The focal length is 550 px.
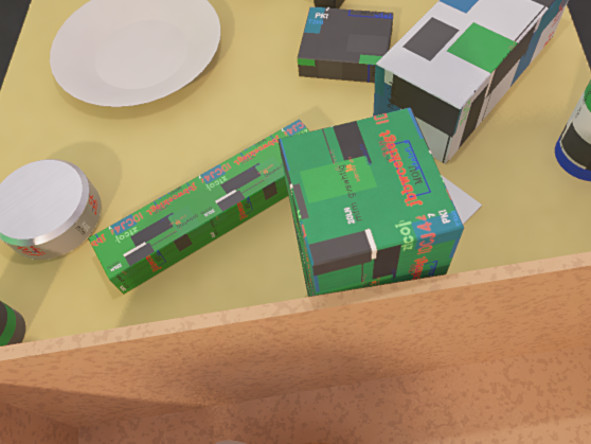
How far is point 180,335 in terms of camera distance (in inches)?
10.17

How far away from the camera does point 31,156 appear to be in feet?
1.739

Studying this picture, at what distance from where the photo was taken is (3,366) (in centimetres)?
26.2

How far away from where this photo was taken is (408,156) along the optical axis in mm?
250

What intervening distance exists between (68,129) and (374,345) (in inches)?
15.15

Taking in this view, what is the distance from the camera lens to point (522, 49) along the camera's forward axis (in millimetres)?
471

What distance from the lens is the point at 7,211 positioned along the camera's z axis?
459mm

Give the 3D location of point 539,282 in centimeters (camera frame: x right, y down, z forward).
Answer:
(11.8, 2.9, 26.2)

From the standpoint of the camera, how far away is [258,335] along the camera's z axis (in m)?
0.274

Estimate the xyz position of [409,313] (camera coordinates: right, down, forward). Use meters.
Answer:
(0.058, 0.046, 0.276)

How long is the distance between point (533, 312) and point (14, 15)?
5.813 ft

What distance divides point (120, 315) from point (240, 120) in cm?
21.2

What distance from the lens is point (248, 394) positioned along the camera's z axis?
384mm

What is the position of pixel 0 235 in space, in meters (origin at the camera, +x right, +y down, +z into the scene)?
(-0.239, 0.011, 0.451)

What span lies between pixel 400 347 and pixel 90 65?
440mm

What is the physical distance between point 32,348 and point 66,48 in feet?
1.356

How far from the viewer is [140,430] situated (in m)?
0.397
